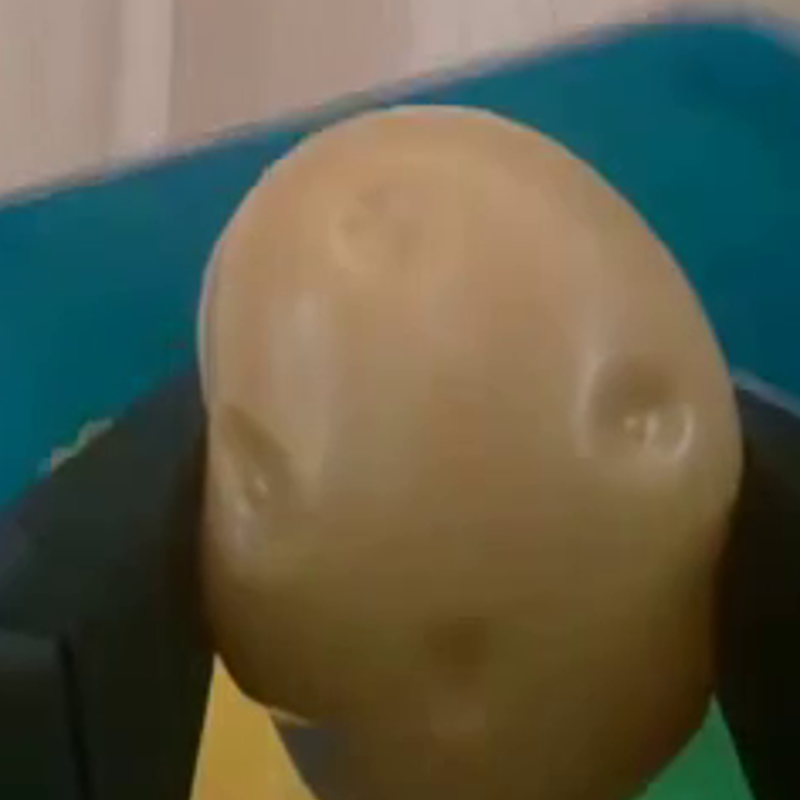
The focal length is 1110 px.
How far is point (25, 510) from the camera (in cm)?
7.2
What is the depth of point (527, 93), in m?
0.13
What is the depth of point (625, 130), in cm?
13.2
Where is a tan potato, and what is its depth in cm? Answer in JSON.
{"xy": [476, 459], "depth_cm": 7.6}
